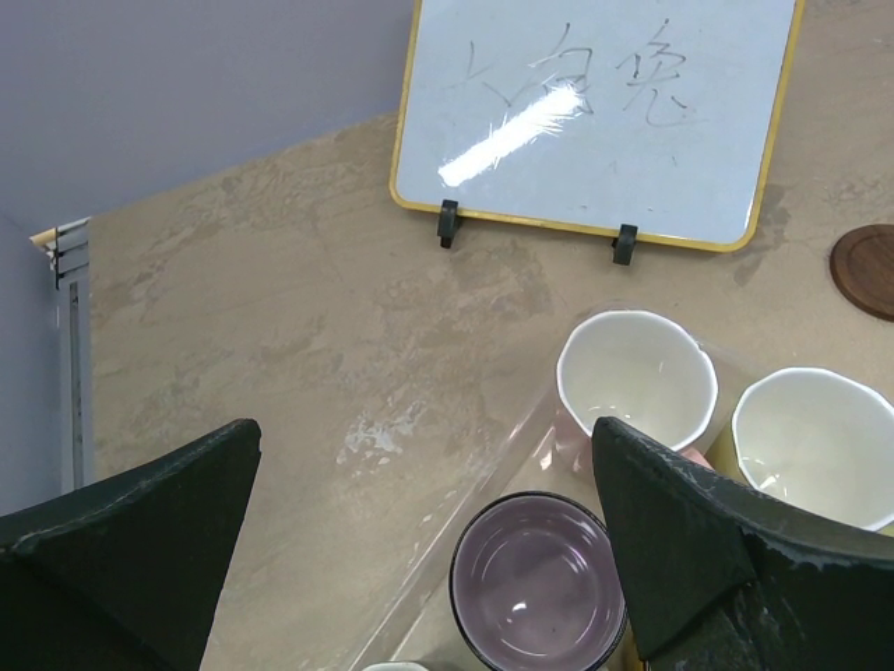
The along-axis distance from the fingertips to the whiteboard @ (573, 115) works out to 13.7 inches.
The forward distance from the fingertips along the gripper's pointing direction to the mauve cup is 0.7 inches.
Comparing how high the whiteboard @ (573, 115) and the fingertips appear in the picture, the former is higher.
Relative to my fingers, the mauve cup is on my right.
